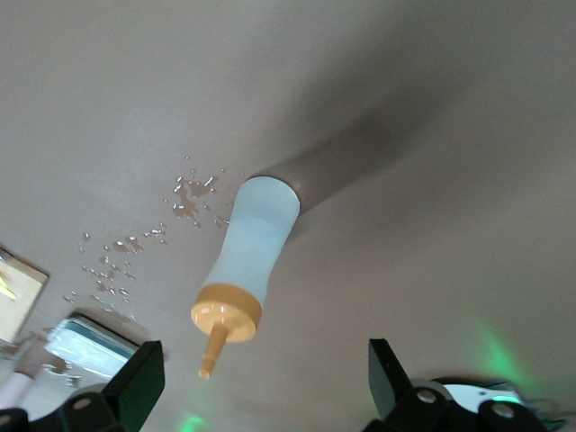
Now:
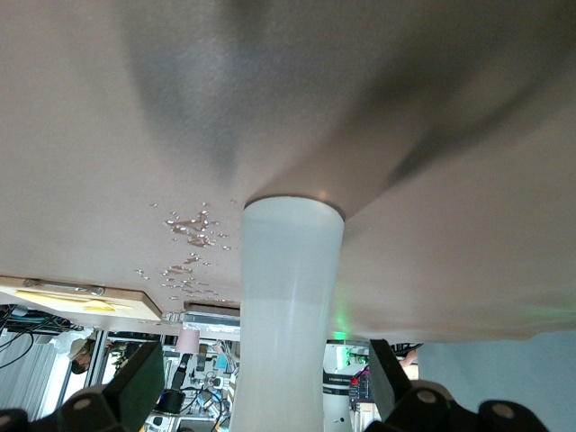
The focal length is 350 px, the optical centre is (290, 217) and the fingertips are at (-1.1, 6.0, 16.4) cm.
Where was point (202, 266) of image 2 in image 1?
[156, 245]
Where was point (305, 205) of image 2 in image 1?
[284, 189]
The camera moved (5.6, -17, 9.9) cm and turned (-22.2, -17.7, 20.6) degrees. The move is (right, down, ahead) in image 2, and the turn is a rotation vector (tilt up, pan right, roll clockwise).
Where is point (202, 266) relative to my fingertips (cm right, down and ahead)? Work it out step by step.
In image 1: (156, 245)
Lens distortion: small
With the camera's turn undone = (156, 245) rotated by (22.2, 17.7, -20.6) degrees = (261, 136)
Shift in y = 136 - 266 = -130 px
Pixels from centre = 136 - 217 = -81 px
Depth = (focal length × move down - pixels from centre × move ahead) / shift = (350 × (-17) - (-81) × 9.9) / (-130) = (-5950 - (-801.9)) / (-130) = -5148.1 / (-130) = 39.6 cm
Right of the camera = (x - centre x) × depth / focal length = (202 - 290) × 39.6 / 350 = -10.0 cm
Down from the camera = (y - centre y) × depth / focal length = (266 - 217) × 39.6 / 350 = 5.5 cm
From the fingertips = (right, down, depth) - fingertips = (-10.0, 5.5, 39.6) - (-1.1, 6.0, 16.4) = (-8.9, -0.5, 23.2) cm
If I closed now, would that point be between the fingertips? no
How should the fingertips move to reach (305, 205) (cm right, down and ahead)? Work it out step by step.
In image 1: (284, 189)
Lens distortion: small
With the camera's turn undone = (284, 189) rotated by (22.2, 17.7, -20.6) degrees = (361, 21)
Shift in y = 21 - 205 = -184 px
Pixels from centre = 21 - 217 = -196 px
Depth = (focal length × move down - pixels from centre × move ahead) / shift = (350 × (-17) - (-196) × 9.9) / (-184) = (-5950 - (-1940.4)) / (-184) = -4009.6 / (-184) = 21.8 cm
Right of the camera = (x - centre x) × depth / focal length = (305 - 290) × 21.8 / 350 = 0.9 cm
Down from the camera = (y - centre y) × depth / focal length = (205 - 217) × 21.8 / 350 = -0.7 cm
From the fingertips = (right, down, depth) - fingertips = (0.9, -0.7, 21.8) - (-1.1, 6.0, 16.4) = (2.0, -6.7, 5.4) cm
If I closed now, would that point be between the fingertips? no
